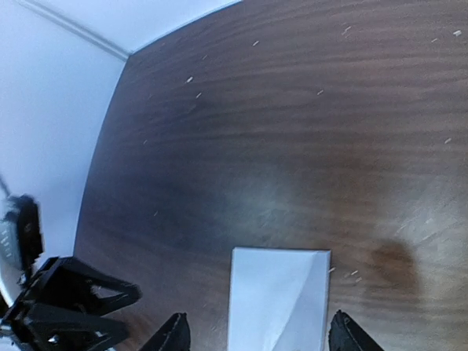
Follow the gripper's pointing line: does it get within 50 mm of the envelope located at (278, 286)? Write 1 for yes and 0 for no. Answer: 0
The envelope located at (278, 286): how far in front of the fingers, along the direction the hand points? Answer: 133 mm ahead.
